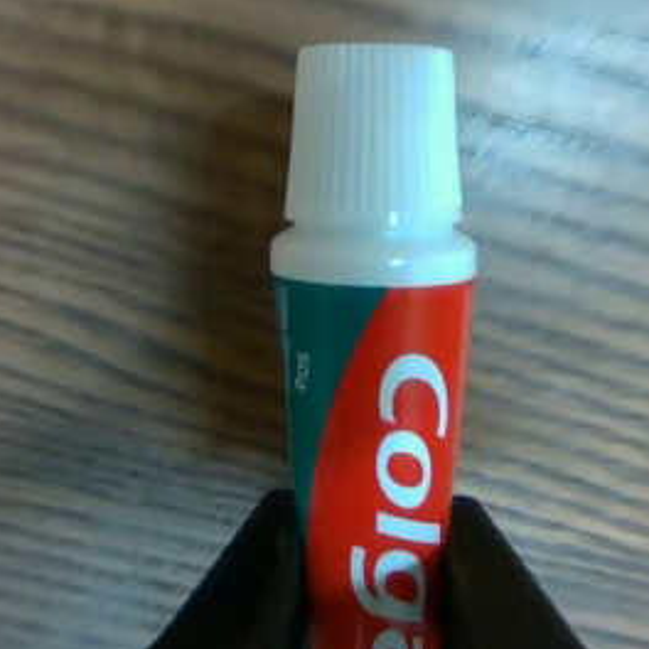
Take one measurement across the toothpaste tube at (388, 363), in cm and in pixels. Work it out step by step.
Actual size ≈ 1.8 cm
Edges: (286, 363), (463, 363)
Size in pixels = 463 - 286 = 177 px
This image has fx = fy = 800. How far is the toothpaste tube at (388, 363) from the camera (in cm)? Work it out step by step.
Distance = focal length × actual size / size in pixels = 800 × 1.8 / 177 = 8.1 cm
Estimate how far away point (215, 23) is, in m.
0.108
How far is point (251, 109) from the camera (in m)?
0.109
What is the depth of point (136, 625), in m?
0.117
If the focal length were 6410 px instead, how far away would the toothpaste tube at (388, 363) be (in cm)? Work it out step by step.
Distance = focal length × actual size / size in pixels = 6410 × 1.8 / 177 = 65.2 cm
